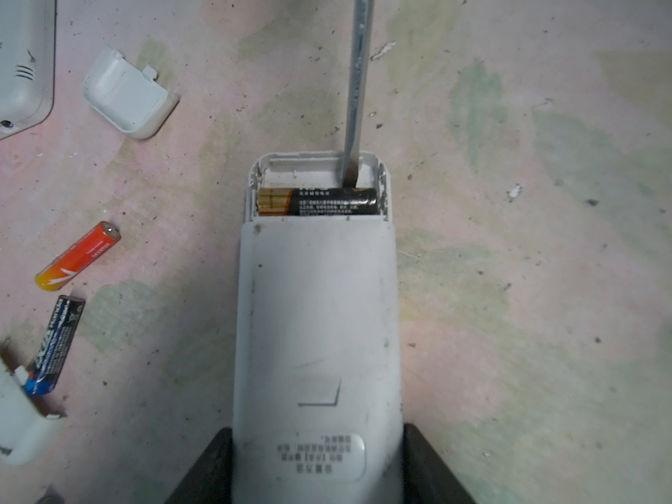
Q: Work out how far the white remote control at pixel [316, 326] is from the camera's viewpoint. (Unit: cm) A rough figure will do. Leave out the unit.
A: 9
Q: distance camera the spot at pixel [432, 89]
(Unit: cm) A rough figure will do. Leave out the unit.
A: 12
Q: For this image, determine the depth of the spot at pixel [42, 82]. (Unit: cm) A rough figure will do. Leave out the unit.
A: 16
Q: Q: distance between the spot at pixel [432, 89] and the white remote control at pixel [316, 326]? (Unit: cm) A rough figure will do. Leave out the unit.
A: 10
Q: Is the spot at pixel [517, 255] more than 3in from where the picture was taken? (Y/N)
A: Y.
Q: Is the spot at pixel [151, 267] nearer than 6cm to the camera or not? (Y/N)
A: N.
